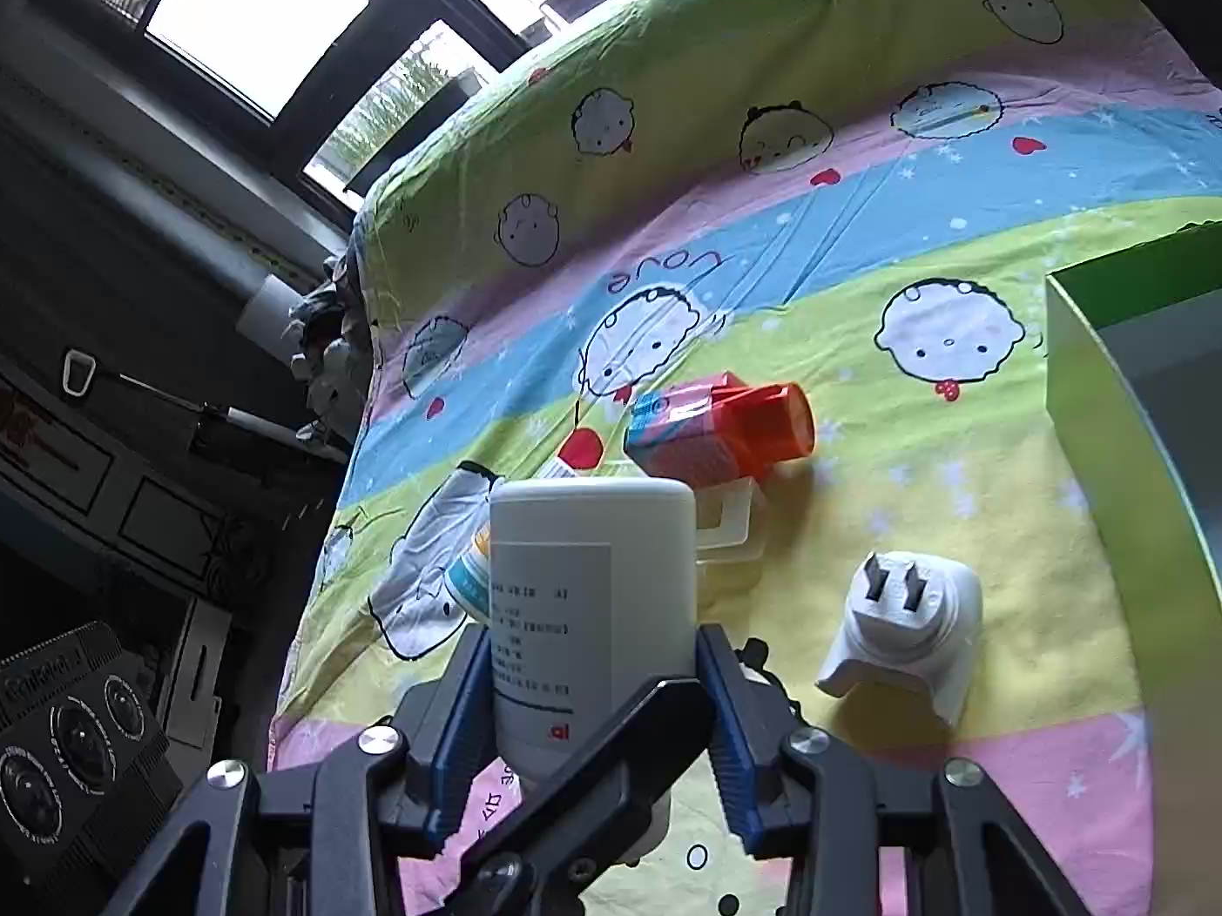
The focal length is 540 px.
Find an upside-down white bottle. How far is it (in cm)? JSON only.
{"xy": [592, 597], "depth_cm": 9.5}
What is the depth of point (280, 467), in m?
1.290
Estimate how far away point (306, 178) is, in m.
1.094
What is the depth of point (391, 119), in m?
1.039
